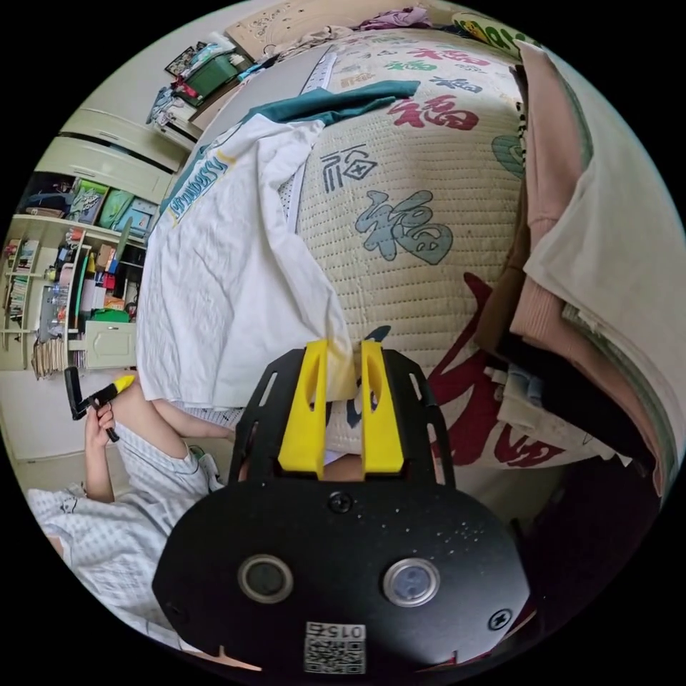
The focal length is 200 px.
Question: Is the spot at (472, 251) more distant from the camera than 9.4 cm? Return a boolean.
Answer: True

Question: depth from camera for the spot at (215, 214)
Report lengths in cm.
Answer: Approximately 26.9 cm

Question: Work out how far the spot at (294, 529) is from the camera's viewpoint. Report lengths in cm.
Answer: Approximately 3.8 cm

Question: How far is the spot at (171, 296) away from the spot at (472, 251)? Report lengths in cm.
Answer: Approximately 49.8 cm

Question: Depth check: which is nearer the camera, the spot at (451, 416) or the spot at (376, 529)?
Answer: The spot at (376, 529)

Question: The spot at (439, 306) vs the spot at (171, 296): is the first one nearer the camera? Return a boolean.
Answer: True

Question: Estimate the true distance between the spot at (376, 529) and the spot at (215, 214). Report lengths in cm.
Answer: Approximately 43.9 cm

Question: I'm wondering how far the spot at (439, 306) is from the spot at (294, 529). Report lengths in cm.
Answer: Approximately 19.5 cm

